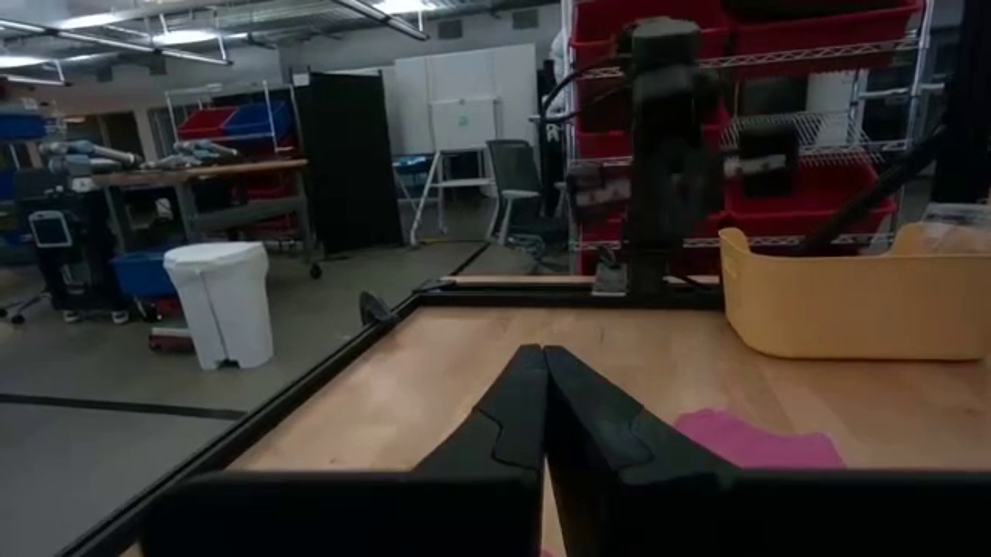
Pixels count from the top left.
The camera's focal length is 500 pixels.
Looking at this photo, what's the depth of the bandage at (761,438) in cm?
The depth is 41.9 centimeters.

Sideways, where's the bandage at (761,438) compared to the fingertips in cm?
For the bandage at (761,438): 21.0 centimeters right.

Give the vertical distance between the gripper's pointing direction and the bandage at (761,438) in the hand-mounted camera view. Use cm.
21.1 centimeters down.

